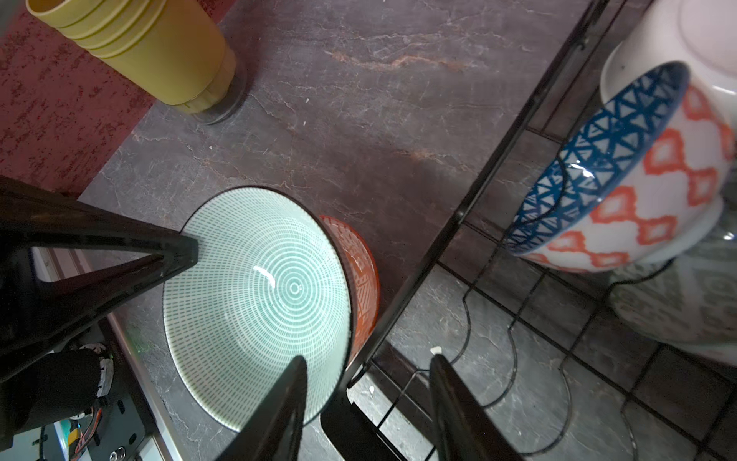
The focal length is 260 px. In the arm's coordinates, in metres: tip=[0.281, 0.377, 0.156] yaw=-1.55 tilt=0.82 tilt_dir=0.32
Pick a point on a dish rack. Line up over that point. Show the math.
Dish rack: at (382, 368)
Spot straight below the gripper: (411, 336)
Offset right in the image: about -0.024 m
Offset up in the image: about -0.023 m
Image right, in the arm's axes = (cos(yaw), sin(yaw)) = (cos(-1.55), sin(-1.55)) = (0.021, -1.000)
Image up, in the arm's axes = (-sin(yaw), cos(yaw)) = (1.000, 0.021)
Move = offset right * image right + offset up * image up = -0.024 * (0.021, -1.000) + (-0.023) * (1.000, 0.021) = (-0.024, 0.024) m
New position = tip + move = (0.281, 0.377) + (-0.024, 0.024) = (0.257, 0.401) m
Length of the move = sqrt((-0.024)^2 + 0.024^2) = 0.034 m
Lined up before the move (within 0.02 m)? 0.034 >= 0.02, so no
